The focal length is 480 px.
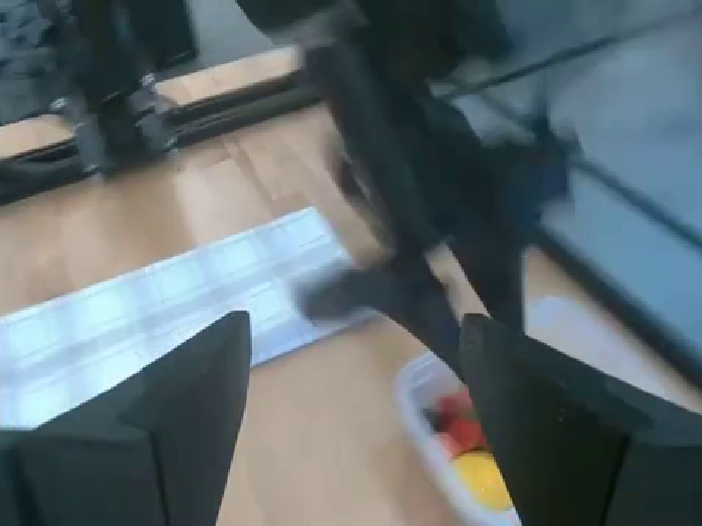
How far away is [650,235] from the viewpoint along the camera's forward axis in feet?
6.332

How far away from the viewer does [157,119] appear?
0.642 metres

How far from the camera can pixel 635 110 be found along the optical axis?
2497mm

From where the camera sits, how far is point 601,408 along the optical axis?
0.067 meters

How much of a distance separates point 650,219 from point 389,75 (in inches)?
83.36

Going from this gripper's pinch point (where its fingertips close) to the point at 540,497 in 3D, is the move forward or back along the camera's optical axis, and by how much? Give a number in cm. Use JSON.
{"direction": "back", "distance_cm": 3.1}

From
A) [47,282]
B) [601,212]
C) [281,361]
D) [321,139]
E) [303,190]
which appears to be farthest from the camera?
[601,212]

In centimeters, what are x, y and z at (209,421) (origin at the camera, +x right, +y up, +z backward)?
(-2.3, -2.5, -7.4)

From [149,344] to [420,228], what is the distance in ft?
0.998

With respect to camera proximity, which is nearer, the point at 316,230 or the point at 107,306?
the point at 107,306

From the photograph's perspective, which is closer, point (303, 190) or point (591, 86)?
point (303, 190)

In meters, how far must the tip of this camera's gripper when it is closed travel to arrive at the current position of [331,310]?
0.157

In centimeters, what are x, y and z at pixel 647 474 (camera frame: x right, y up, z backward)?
(3.5, -2.5, -5.8)

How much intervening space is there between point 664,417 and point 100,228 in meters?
0.612

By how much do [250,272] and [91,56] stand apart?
313mm

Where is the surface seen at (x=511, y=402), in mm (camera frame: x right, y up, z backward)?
(29, -25, -86)

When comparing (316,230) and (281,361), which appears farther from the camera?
(316,230)

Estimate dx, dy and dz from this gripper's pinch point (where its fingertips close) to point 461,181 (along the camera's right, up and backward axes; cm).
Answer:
(5.5, 6.2, -14.5)

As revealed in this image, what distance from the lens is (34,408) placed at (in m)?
0.393

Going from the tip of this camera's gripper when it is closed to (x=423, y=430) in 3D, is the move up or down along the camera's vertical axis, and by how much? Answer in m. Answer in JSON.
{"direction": "down", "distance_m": 0.098}

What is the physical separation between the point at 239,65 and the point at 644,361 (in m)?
0.728

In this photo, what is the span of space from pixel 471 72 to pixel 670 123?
2756mm

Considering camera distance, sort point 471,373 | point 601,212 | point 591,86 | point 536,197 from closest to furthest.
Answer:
1. point 471,373
2. point 536,197
3. point 601,212
4. point 591,86

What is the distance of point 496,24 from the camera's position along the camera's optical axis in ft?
0.663

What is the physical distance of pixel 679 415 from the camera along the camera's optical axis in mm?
66

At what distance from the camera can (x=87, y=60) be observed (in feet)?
1.715

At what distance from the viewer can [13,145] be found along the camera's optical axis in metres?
0.662
